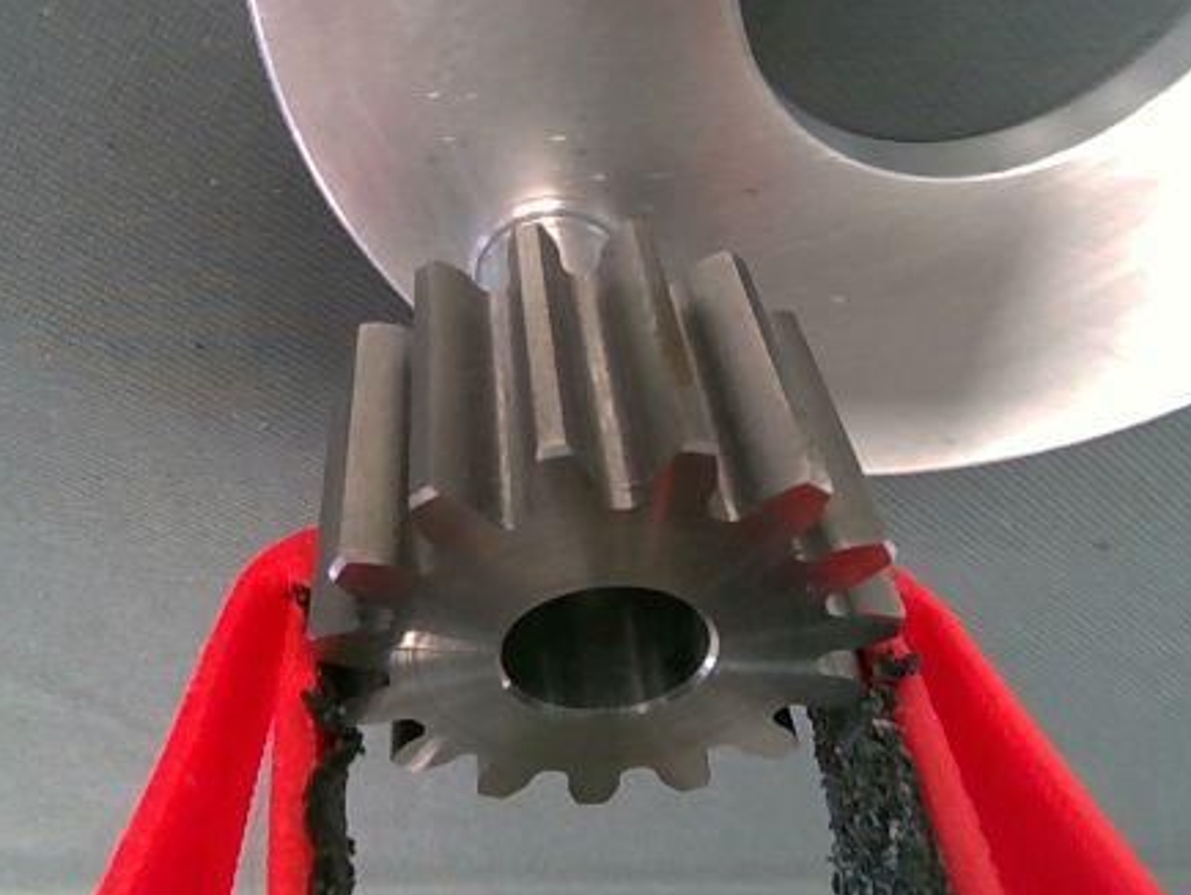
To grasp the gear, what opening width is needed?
~40 mm.
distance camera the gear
~70 mm.
